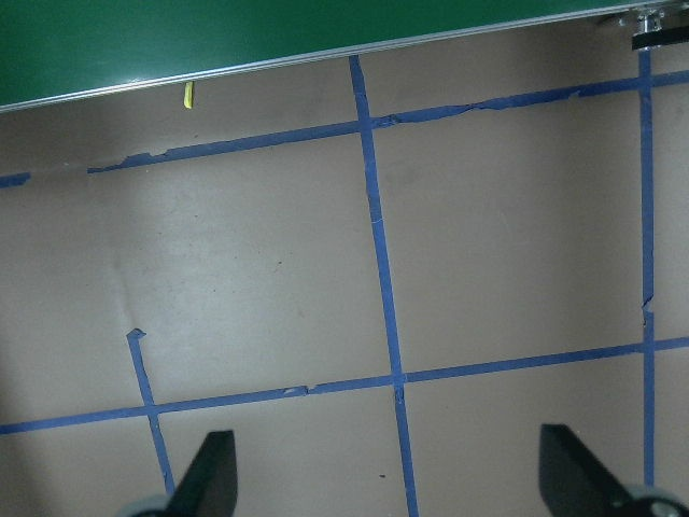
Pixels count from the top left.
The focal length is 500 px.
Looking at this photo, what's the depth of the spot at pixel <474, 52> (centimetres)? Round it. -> 42 cm from the camera.
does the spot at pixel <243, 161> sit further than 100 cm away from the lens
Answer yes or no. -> no
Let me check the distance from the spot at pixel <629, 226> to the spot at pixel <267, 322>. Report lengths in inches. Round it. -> They're about 14 in apart.
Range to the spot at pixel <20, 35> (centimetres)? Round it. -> It's 35 cm away.
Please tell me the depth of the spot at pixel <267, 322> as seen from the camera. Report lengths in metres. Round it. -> The depth is 0.48 m.
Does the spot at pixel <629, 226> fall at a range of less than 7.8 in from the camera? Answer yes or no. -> no
